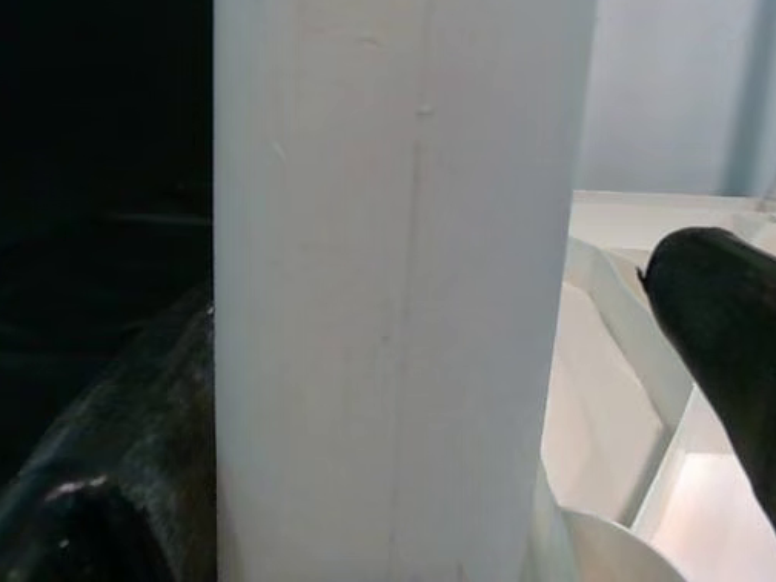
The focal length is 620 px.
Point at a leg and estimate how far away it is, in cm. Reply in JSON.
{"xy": [414, 214], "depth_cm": 5.7}
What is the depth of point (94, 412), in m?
0.060
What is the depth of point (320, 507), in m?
0.062
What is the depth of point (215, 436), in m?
0.066
